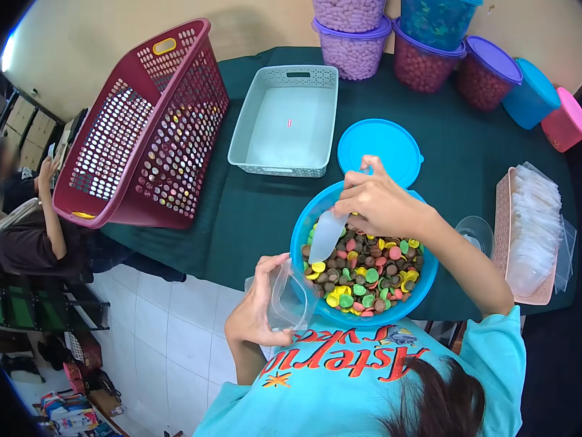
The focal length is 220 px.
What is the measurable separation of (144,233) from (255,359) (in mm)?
541

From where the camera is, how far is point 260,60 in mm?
665

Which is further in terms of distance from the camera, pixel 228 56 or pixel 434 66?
pixel 228 56

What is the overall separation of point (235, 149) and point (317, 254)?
0.34 metres

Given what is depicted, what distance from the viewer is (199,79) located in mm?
424

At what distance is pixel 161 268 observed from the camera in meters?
1.12

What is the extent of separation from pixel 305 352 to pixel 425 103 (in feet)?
2.15

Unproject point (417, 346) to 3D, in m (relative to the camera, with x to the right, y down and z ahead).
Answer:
(0.150, 0.159, 0.207)

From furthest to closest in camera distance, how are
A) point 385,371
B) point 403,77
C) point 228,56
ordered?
1. point 228,56
2. point 403,77
3. point 385,371

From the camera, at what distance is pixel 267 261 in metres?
0.26

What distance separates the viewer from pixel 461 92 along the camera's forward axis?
44.8 centimetres

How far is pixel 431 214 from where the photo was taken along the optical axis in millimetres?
212

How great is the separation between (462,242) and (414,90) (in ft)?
1.73

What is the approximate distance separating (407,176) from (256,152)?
377mm

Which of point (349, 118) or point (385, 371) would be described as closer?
point (385, 371)

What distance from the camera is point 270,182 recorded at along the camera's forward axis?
0.54 m

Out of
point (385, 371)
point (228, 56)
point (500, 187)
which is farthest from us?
point (228, 56)

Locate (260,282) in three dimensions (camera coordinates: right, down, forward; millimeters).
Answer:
(-36, 74, 252)

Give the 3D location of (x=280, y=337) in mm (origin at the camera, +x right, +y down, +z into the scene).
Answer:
(-14, 136, 231)

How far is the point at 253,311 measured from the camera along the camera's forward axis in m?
0.25

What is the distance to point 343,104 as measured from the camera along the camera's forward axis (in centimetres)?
54.1

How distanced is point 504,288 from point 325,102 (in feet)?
1.90
